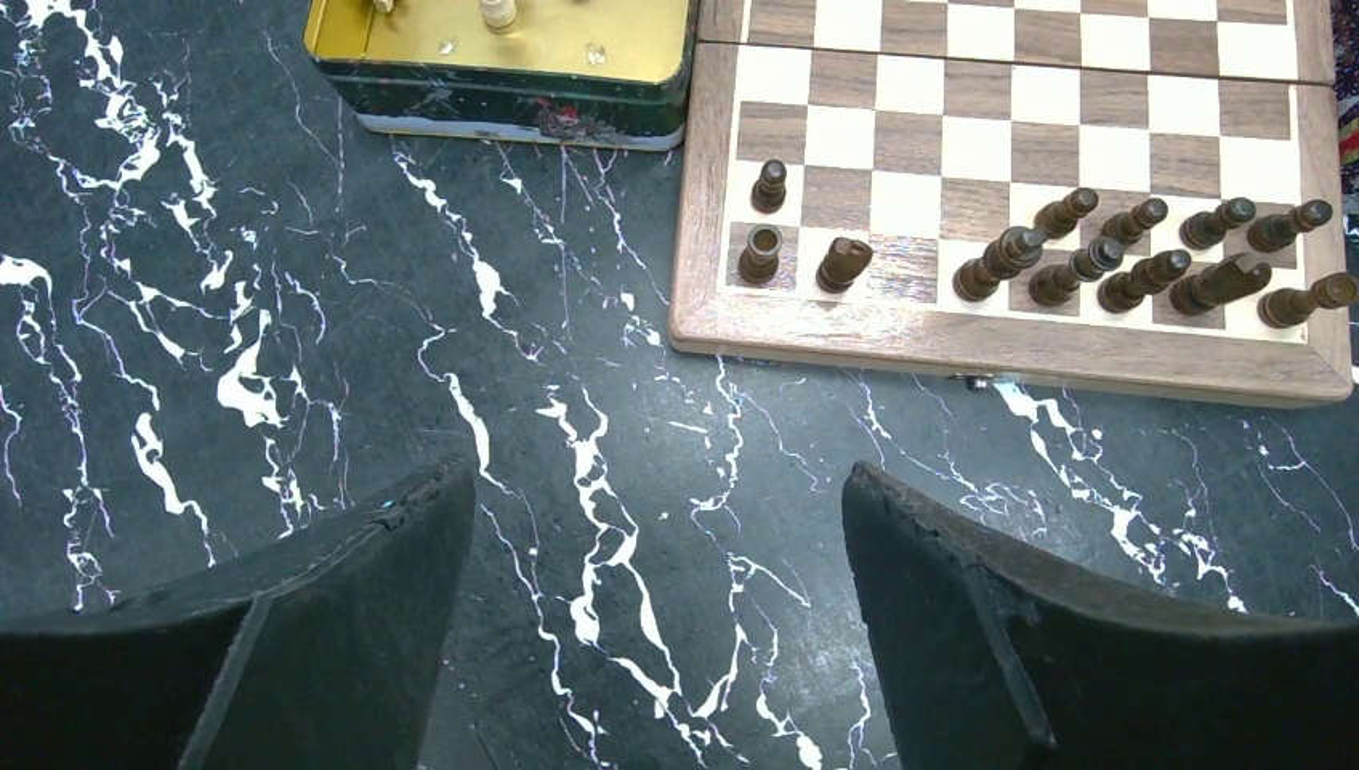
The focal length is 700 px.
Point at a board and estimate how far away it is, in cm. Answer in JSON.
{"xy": [927, 145], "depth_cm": 31.1}
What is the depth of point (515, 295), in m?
0.33
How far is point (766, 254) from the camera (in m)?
0.27
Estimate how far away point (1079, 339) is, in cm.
29.4
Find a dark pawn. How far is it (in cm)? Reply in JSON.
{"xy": [1162, 268], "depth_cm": 26.1}
